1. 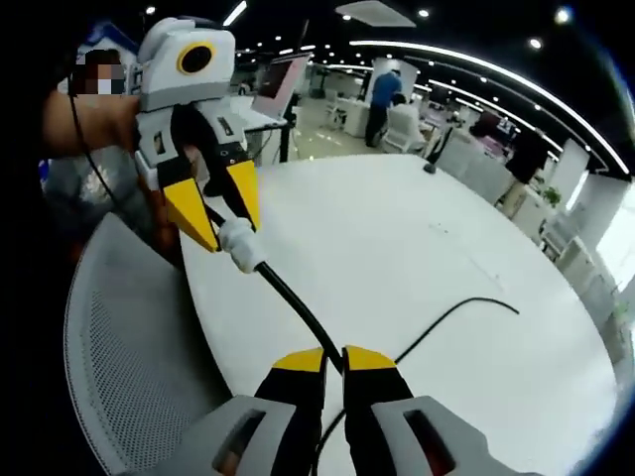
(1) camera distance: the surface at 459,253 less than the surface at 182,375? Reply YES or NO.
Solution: NO
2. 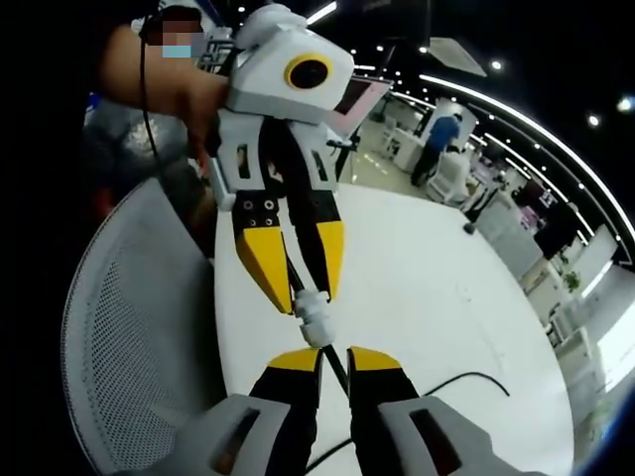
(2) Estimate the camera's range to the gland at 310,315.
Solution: Maybe 11.0 centimeters.
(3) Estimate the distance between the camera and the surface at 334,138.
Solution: About 56.3 centimeters.
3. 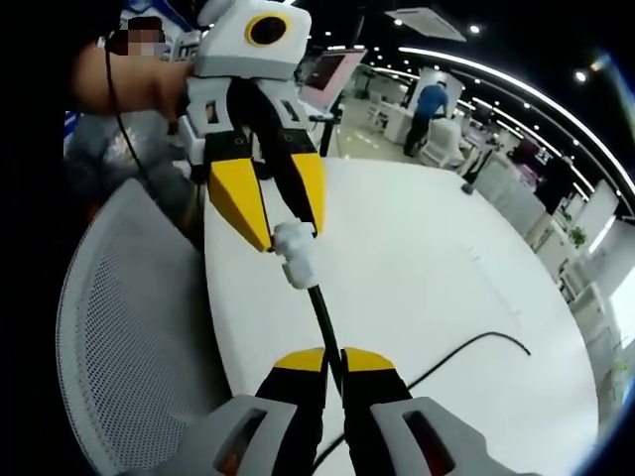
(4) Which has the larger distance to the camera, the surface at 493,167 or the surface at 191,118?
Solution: The surface at 493,167 sits farther back.
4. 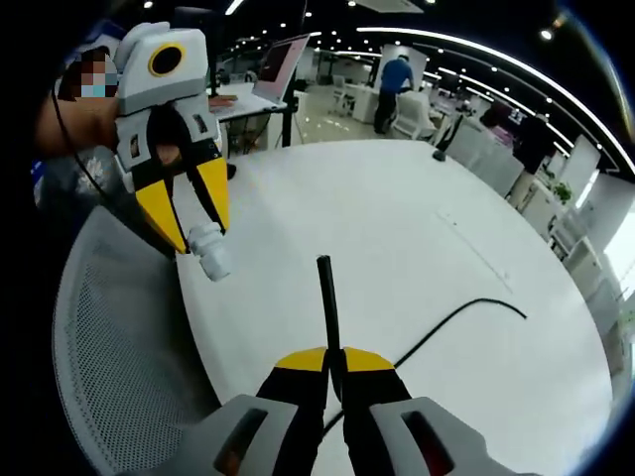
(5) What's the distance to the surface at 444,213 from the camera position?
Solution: It's roughly 50.4 centimeters from the lens.
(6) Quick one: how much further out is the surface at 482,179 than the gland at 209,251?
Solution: by 78.0 centimeters
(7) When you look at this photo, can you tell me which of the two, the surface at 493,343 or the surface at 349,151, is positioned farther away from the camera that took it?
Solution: The surface at 349,151 lies farther out.
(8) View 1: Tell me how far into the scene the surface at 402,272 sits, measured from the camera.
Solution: 38.9 centimeters from the camera.
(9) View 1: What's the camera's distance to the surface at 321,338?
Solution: 11.3 centimeters or so.
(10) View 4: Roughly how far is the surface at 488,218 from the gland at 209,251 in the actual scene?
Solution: Estimated: 76.0 centimeters.
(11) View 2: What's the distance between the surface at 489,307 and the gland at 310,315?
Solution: They're about 66.0 centimeters apart.
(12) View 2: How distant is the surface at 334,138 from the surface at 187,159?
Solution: I get 48.9 centimeters.
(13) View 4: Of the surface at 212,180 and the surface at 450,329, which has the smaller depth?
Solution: Closer: the surface at 212,180
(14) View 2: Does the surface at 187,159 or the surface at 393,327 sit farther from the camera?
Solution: Probably the surface at 187,159.
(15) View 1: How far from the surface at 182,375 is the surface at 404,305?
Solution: roughly 35.6 centimeters
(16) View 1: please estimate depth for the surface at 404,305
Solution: Close to 33.2 centimeters.
